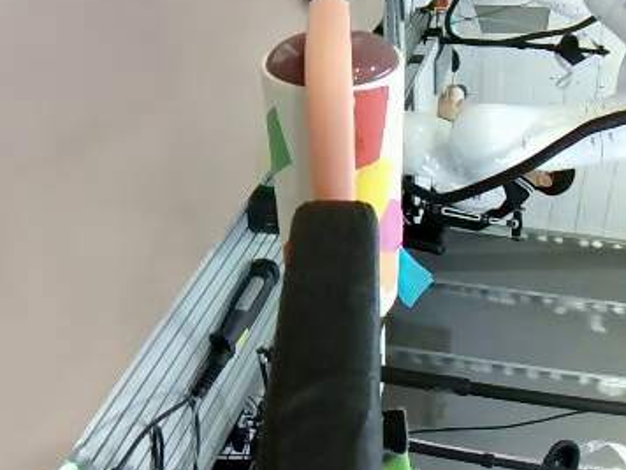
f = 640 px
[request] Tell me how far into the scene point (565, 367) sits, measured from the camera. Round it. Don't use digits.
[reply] twelve feet
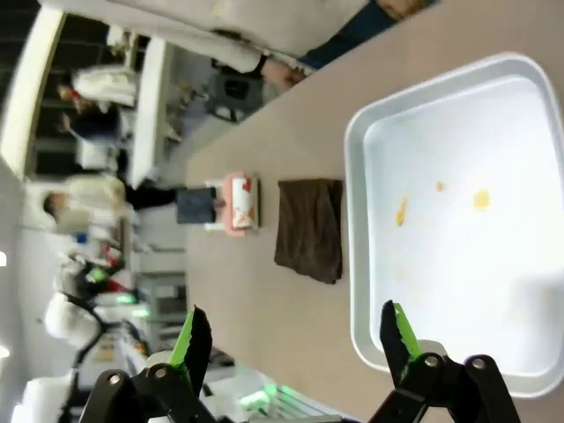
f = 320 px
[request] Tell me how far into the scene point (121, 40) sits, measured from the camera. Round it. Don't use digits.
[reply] sixteen feet
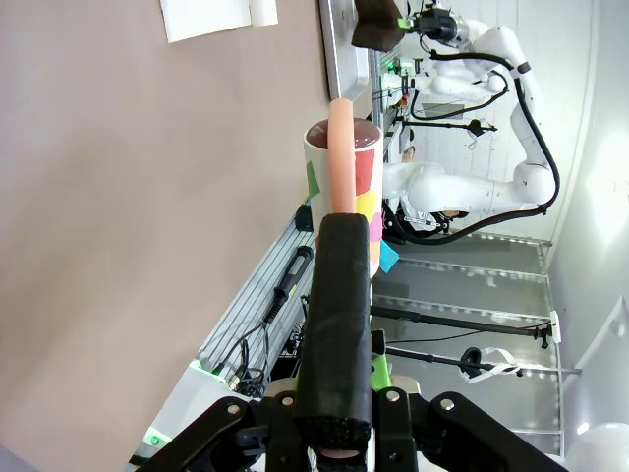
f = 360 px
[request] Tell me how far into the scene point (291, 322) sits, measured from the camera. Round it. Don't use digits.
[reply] three feet
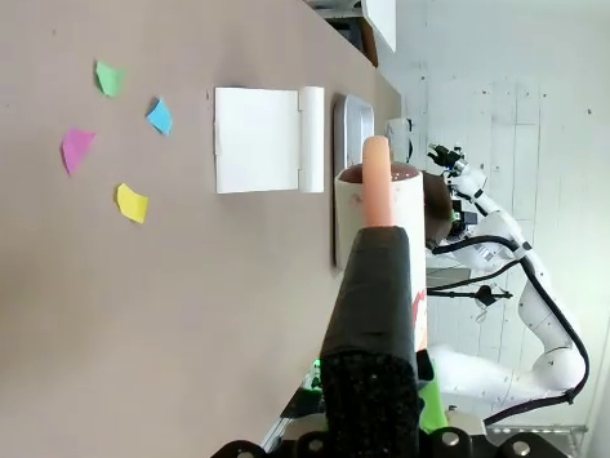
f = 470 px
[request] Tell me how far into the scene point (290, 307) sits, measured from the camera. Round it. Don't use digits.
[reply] two feet
